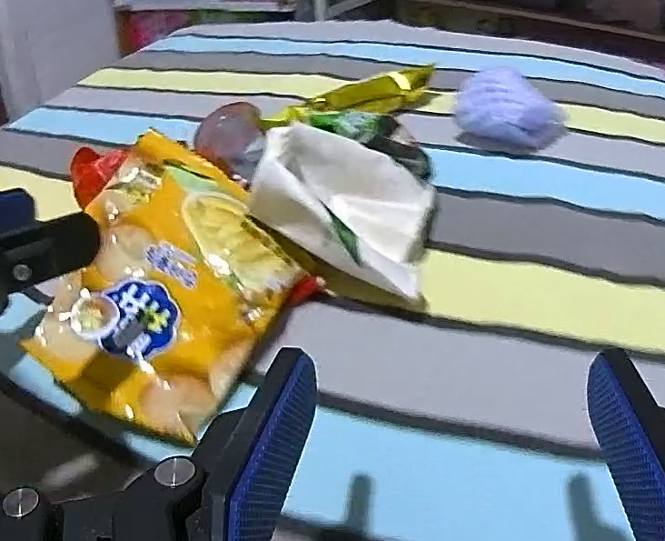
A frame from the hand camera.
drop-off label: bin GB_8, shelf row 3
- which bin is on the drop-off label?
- The label says bin GB_8.
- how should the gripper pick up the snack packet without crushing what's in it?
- Pinch it gently by a sealed edge and lift slowly so the contents don't get crushed.
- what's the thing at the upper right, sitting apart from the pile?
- a fluffy light purple ball
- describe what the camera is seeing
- A gripper is over a striped cloth with a small pile of packets and wrappers on it, plus a fluffy purple ball off to the side.
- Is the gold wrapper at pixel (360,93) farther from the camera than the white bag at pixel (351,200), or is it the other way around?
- the gold wrapper
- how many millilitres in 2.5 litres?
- 2.5 litres is 2500 millilitres.
